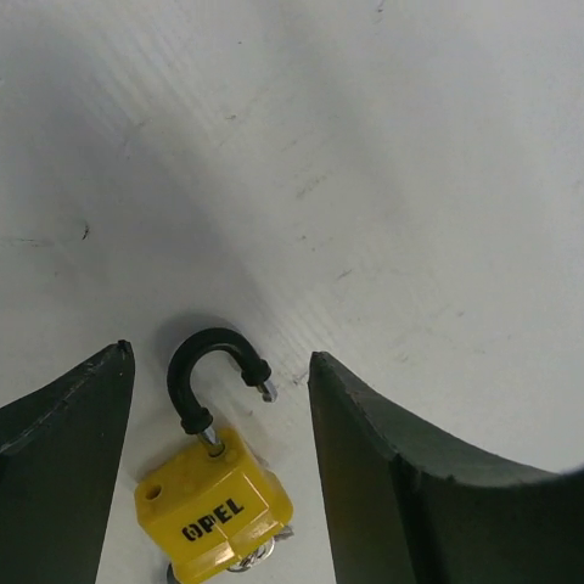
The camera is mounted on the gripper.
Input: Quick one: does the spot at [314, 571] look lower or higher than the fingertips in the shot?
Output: lower
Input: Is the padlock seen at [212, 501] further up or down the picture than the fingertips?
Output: down
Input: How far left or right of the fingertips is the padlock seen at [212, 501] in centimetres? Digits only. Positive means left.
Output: 0.3
